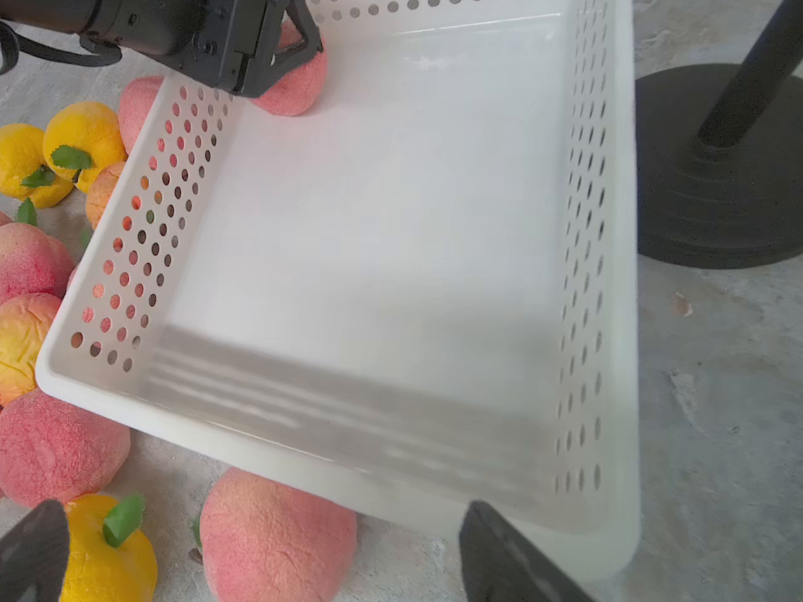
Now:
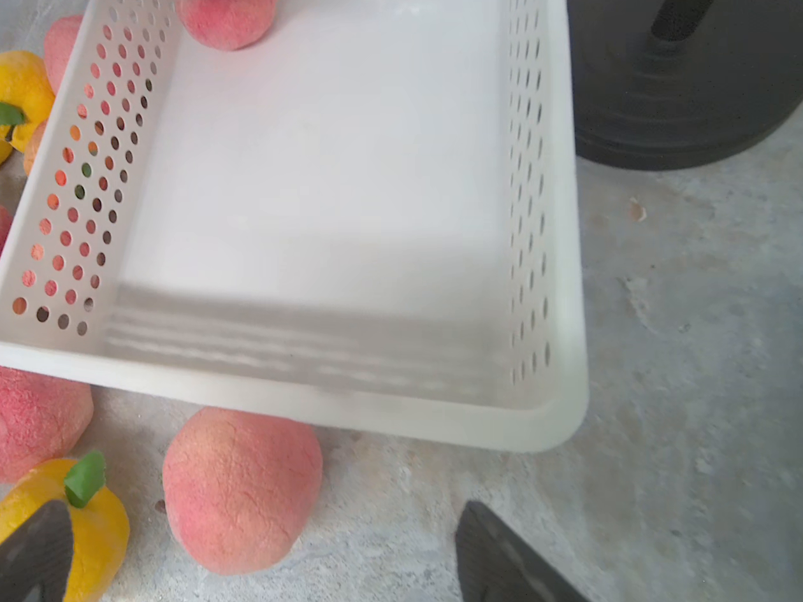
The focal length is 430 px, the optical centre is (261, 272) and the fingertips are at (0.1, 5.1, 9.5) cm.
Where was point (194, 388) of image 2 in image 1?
[232, 450]
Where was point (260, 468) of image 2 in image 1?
[300, 530]
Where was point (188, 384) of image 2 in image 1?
[227, 445]
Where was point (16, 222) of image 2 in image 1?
[84, 263]
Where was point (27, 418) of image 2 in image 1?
[74, 451]
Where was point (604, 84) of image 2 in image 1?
[650, 181]
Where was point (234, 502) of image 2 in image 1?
[273, 562]
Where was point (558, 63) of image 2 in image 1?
[624, 150]
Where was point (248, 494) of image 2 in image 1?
[287, 554]
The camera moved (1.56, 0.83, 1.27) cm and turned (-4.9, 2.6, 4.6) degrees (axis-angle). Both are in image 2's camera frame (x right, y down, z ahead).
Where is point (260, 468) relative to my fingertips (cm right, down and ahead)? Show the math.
Match in image 1: (300, 530)
Lens distortion: small
Corrected for the turn = (300, 530) rotated by (4.9, -2.6, -4.6) degrees = (297, 479)
Disparity in x = 297 − 260 = 37 px
Pixels from centre = 297 − 261 = 36 px
Depth = (focal length × move right − pixels from centre × move ahead) ÷ disparity = (430 × 1.56 − 36 × 1.27) ÷ 37 = (670.8 − 45.72) ÷ 37 = 625.08 ÷ 37 = 16.9 cm
Right of the camera ≈ 0.0 cm
Down from the camera ≈ 7.2 cm
Offset = (right, down, depth) − fingertips = (0.0, 7.2, 16.9) − (0.1, 5.1, 9.5) = (-0.1, 2.1, 7.4) cm
Between the fingers? no
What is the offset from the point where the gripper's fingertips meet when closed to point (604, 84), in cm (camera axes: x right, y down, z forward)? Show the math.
Match in image 1: (650, 181)
Lens distortion: small, but non-square pixels can throw off triangulation
Depth ≈ 21.4 cm
Right of the camera ≈ 17.2 cm
Down from the camera ≈ -8.8 cm
Offset = (right, down, depth) − fingertips = (17.2, -8.8, 21.4) − (0.1, 5.1, 9.5) = (17.1, -13.9, 11.9) cm
Between the fingers? no
